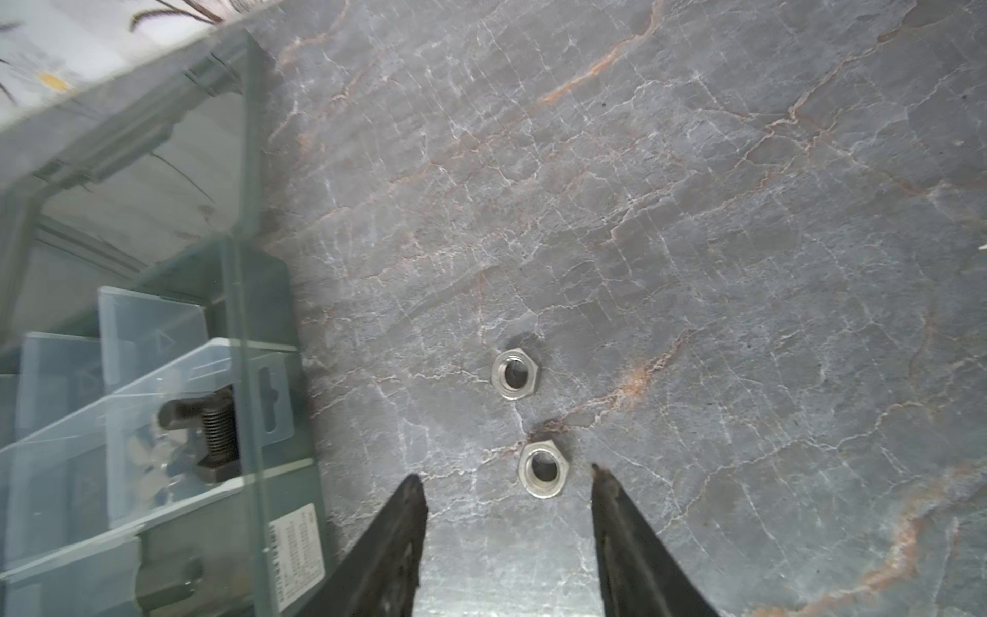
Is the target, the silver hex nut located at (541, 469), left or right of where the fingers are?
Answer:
Right.
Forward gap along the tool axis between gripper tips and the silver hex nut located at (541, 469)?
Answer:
0.059 m.
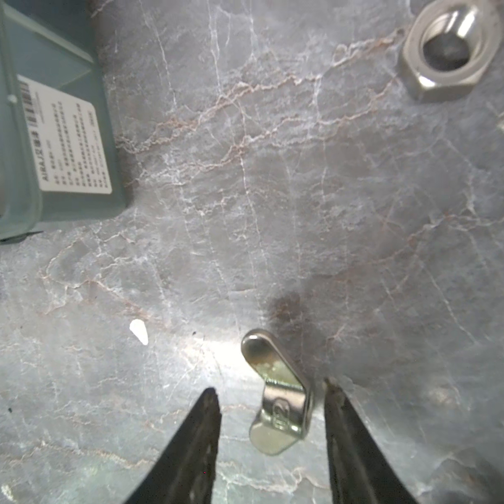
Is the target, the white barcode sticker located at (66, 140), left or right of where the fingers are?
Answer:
Left.
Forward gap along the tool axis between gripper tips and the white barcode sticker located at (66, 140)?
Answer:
0.045 m.
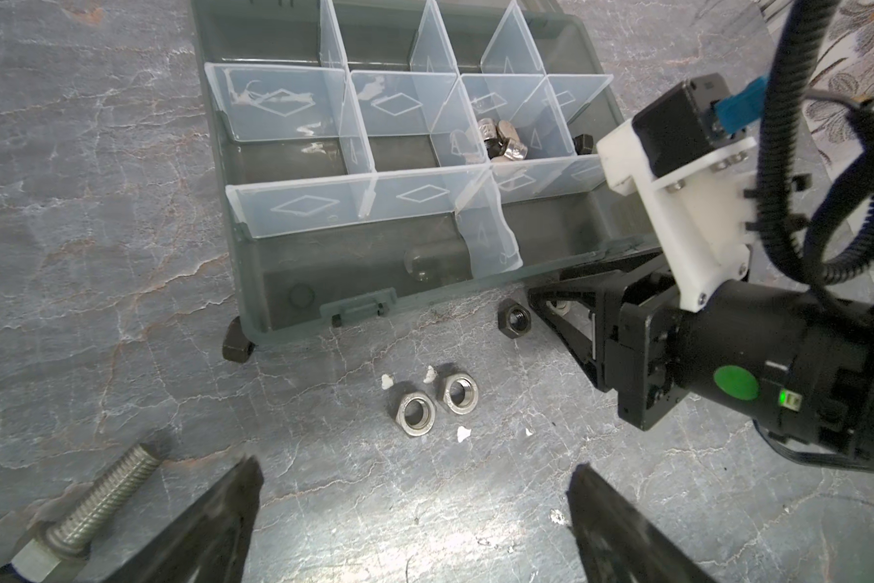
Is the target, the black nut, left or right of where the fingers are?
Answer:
Right.
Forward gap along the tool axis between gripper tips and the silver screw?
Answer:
0.029 m.
